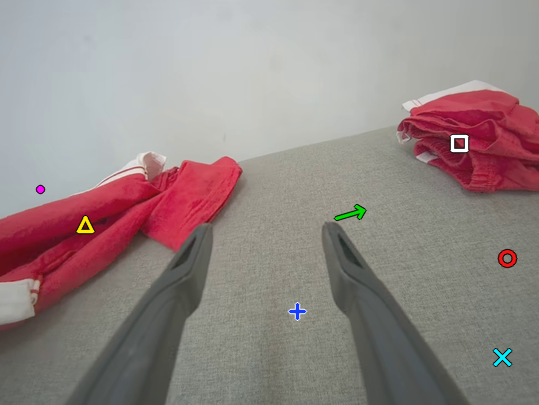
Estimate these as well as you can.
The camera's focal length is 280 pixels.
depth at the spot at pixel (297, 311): 18.1 cm.
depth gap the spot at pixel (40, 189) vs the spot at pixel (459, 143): 45.6 cm.
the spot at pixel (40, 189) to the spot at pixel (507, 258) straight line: 89.3 cm.
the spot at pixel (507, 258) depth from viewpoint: 17.5 cm.
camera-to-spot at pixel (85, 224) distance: 27.2 cm.
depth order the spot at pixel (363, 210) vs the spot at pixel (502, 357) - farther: The spot at pixel (363, 210).
